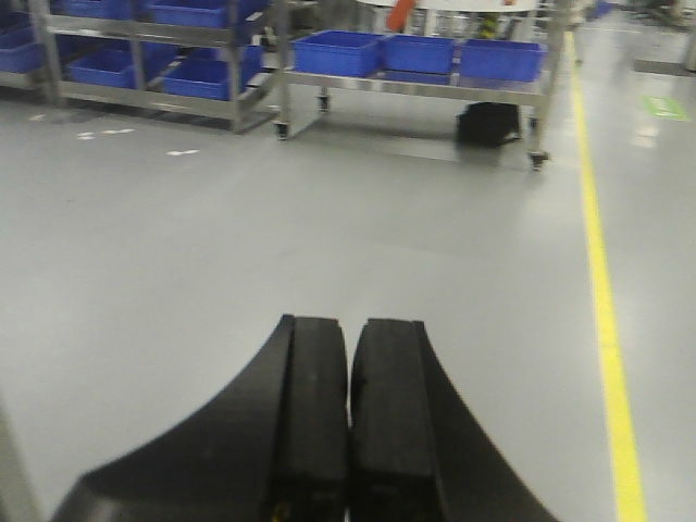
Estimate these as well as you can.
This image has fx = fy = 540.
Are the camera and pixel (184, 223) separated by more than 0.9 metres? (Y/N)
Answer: Y.
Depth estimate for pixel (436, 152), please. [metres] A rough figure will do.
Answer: 2.9
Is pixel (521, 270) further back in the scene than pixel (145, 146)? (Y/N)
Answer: N.
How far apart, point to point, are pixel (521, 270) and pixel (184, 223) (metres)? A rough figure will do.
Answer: 1.3
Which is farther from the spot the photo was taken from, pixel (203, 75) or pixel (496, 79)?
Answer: pixel (203, 75)
